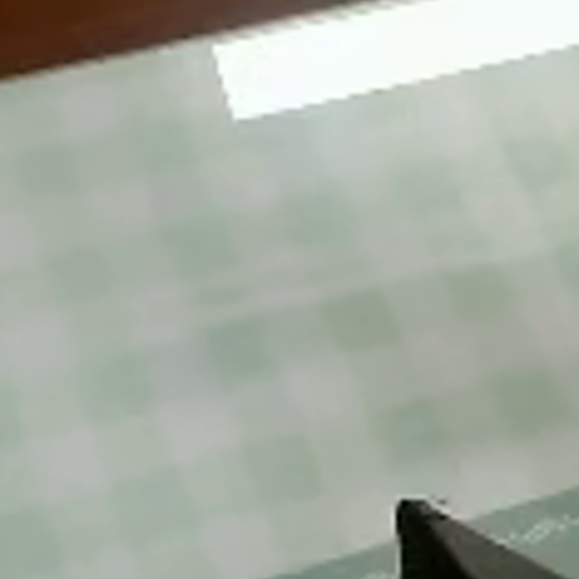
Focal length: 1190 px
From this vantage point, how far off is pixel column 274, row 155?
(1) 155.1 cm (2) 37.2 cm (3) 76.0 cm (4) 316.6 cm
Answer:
3
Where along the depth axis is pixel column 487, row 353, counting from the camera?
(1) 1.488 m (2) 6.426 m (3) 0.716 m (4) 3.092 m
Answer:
3
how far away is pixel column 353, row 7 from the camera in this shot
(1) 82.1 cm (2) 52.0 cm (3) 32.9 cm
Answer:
1
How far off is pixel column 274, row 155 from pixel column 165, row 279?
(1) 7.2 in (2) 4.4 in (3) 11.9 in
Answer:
2
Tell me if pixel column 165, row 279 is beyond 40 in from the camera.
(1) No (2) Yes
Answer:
1
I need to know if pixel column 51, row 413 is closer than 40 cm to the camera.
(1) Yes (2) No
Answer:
2
